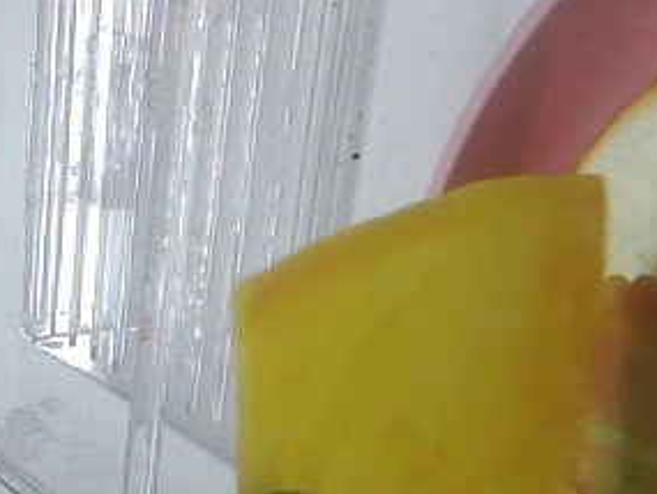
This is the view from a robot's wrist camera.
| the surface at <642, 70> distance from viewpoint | 19.8 centimetres. |
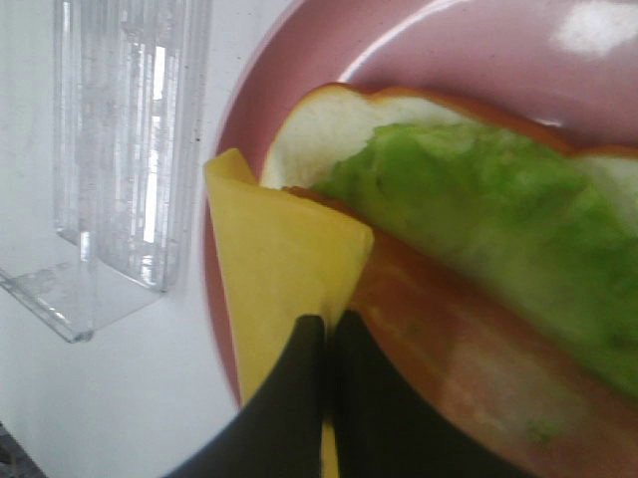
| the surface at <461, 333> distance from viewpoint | 14.3 centimetres. |
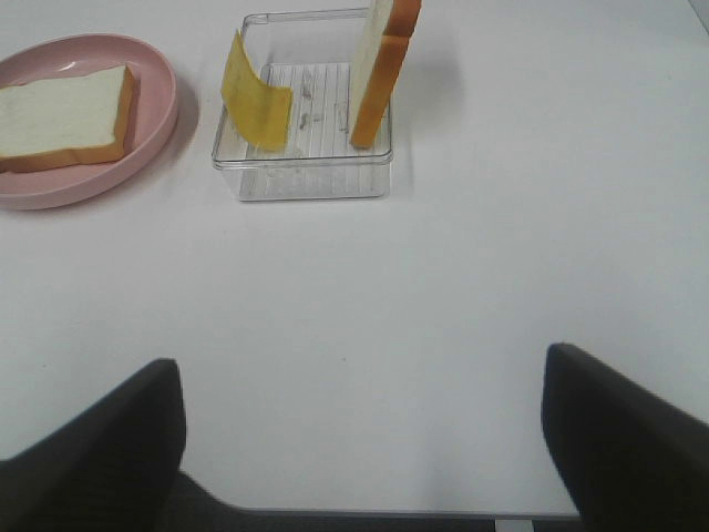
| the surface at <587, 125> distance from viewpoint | 46.8 centimetres. |
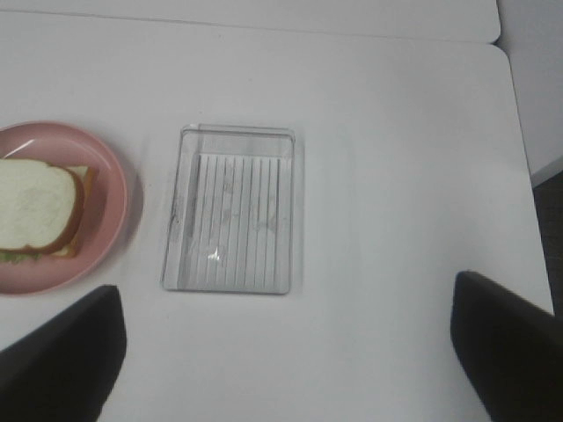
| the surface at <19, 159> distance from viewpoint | 49.4 centimetres. |
